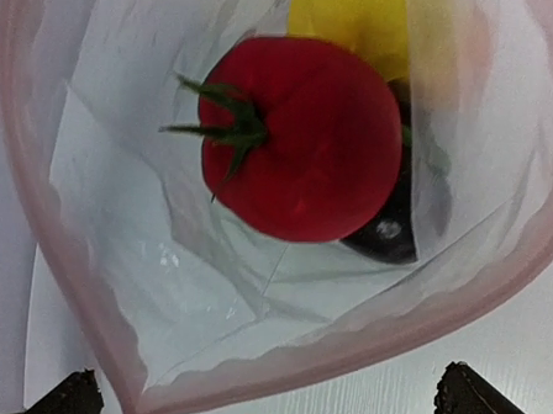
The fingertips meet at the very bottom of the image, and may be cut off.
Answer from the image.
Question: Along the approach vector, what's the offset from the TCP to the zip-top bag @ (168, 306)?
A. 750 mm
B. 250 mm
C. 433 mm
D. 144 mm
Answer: B. 250 mm

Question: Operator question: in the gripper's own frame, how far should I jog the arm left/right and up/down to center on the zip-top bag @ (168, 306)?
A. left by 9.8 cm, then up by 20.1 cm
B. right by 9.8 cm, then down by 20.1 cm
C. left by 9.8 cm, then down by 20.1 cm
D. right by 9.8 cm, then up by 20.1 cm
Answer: C. left by 9.8 cm, then down by 20.1 cm

